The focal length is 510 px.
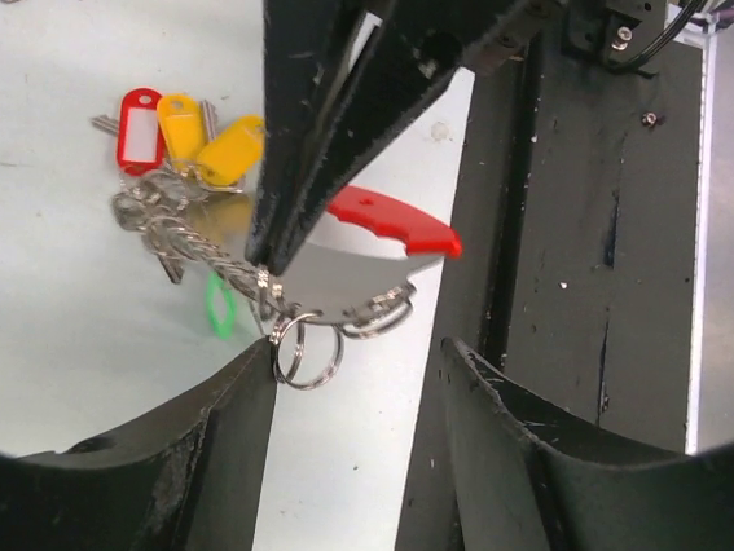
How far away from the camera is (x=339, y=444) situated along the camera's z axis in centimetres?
24.8

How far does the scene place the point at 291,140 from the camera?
0.11m

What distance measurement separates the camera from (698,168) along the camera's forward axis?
0.33m

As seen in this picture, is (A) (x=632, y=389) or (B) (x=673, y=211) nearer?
(A) (x=632, y=389)

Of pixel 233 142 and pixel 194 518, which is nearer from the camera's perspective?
pixel 194 518

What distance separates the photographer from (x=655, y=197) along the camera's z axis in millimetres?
317

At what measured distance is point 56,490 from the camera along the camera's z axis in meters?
0.04

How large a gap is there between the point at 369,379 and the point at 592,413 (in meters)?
0.13

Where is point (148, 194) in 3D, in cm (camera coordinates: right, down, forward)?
(-10.3, -3.8, 23.7)

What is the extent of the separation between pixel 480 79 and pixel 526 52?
0.04 metres

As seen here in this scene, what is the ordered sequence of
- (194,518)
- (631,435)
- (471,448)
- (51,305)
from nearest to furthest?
(194,518) → (471,448) → (51,305) → (631,435)

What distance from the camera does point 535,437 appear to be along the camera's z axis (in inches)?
3.02

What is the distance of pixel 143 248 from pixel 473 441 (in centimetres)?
19.8

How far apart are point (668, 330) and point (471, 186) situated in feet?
0.47

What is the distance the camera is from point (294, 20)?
96 millimetres

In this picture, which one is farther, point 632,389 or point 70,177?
point 632,389

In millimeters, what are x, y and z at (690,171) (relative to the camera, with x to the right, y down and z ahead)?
(209, -67, 328)

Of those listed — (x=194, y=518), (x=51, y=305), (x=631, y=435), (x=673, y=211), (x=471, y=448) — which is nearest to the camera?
(x=194, y=518)

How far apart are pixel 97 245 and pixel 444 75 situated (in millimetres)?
204

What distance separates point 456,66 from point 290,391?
187 millimetres

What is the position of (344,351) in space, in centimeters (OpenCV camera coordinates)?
(-1.1, 3.9, 25.8)

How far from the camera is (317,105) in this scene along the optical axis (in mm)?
108

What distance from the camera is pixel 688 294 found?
12.09 inches
